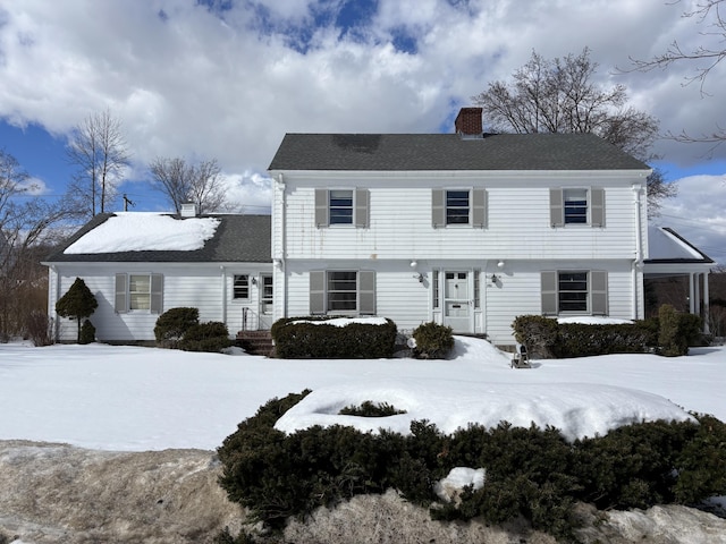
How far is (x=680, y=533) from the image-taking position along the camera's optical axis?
380 centimetres

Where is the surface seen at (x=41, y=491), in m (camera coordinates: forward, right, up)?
(4.56, -2.77, -1.89)

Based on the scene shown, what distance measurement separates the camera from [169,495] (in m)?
4.43

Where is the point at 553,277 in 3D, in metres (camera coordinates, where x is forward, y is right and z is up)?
(16.80, 6.03, -0.16)

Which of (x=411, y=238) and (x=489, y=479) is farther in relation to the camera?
(x=411, y=238)

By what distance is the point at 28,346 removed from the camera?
18.1m

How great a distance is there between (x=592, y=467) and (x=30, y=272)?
28352 mm

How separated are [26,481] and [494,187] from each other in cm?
1478

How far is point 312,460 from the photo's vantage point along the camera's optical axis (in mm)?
4105

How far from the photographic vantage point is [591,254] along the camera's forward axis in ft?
54.7

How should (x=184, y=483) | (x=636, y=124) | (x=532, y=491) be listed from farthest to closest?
(x=636, y=124)
(x=184, y=483)
(x=532, y=491)

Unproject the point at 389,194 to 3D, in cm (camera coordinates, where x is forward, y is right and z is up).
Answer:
(1673, 84, 246)

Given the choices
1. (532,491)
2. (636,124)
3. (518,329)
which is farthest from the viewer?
(636,124)

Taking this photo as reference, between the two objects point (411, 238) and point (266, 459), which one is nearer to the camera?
point (266, 459)

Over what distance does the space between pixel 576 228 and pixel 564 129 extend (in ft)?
50.9

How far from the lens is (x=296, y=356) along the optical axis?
14289mm

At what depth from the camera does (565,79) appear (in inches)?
1184

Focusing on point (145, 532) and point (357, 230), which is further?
point (357, 230)

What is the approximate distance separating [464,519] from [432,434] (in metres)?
0.67

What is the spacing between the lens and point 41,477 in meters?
4.74

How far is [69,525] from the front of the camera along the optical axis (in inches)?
162

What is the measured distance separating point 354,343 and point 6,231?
24.3 meters

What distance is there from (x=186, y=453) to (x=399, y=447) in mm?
2282
